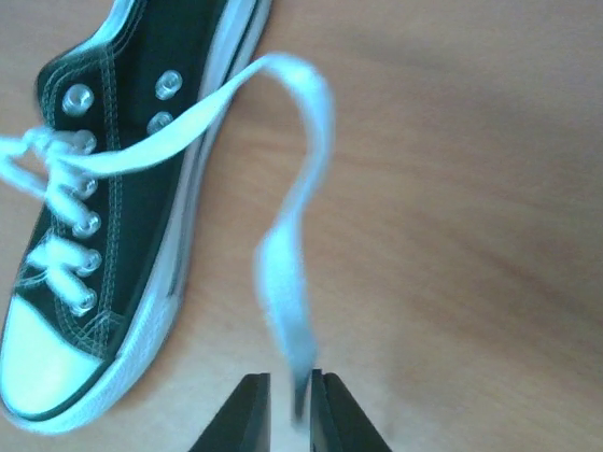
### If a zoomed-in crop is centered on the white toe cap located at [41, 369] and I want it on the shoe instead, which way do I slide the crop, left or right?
right

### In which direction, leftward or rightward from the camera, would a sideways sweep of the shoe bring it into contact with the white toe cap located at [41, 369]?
leftward

